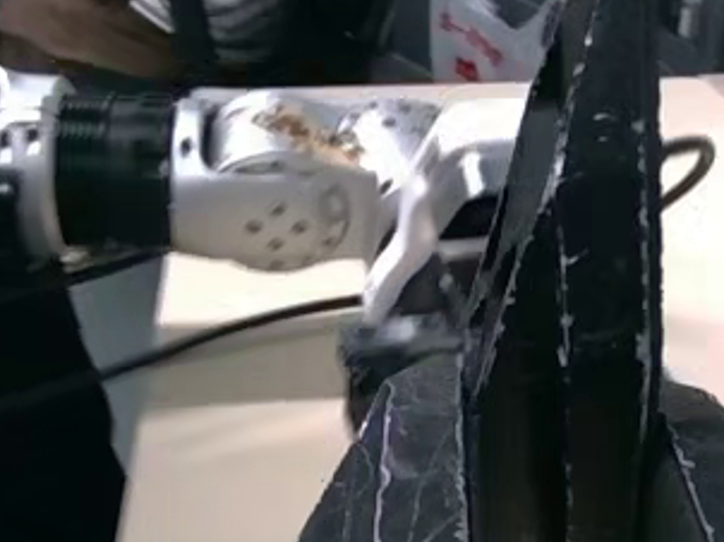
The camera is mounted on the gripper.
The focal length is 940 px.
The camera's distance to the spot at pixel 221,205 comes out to 0.328m.
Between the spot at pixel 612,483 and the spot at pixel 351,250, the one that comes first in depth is the spot at pixel 612,483.
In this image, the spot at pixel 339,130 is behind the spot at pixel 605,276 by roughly 0.271m.
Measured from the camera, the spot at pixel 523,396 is 0.074m away.
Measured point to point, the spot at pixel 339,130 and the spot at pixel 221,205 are 0.049m apart.
